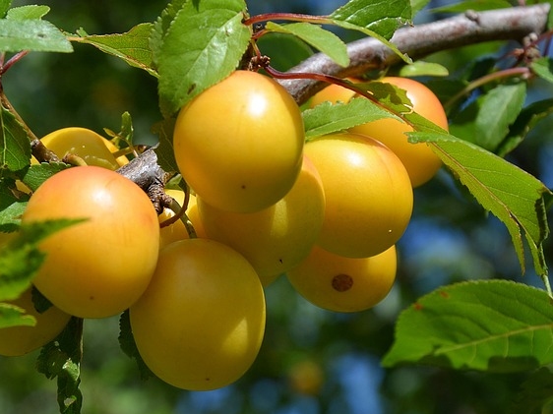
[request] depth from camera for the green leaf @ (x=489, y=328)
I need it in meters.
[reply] 0.299
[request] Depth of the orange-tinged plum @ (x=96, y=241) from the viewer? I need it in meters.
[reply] 0.244
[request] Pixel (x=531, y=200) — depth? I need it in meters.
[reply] 0.282
